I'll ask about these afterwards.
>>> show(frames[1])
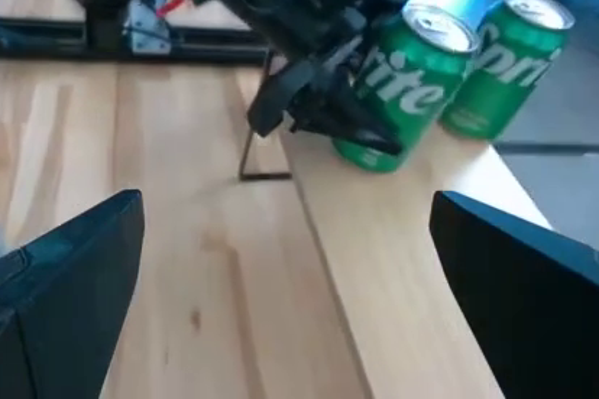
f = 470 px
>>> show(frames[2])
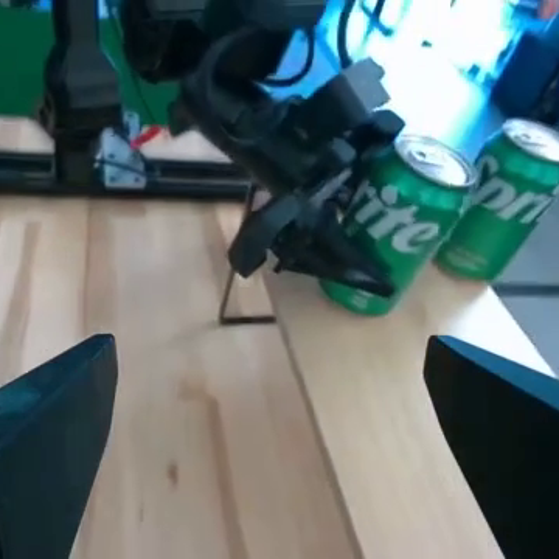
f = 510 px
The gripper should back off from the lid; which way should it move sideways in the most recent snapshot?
left
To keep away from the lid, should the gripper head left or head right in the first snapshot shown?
left
